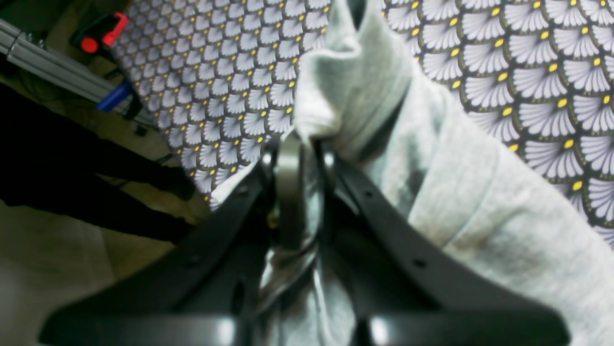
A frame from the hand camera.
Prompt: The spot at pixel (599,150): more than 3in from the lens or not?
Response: Yep.

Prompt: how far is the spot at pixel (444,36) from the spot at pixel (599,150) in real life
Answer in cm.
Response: Estimated: 11.8cm.

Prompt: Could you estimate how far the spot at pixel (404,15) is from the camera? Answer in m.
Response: It's 0.208m away.

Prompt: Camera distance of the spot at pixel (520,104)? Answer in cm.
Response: Maybe 16.3cm.

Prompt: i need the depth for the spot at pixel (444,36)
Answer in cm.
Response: The spot at pixel (444,36) sits about 19.2cm away.

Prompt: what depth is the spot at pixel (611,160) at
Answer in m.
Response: Close to 0.140m.

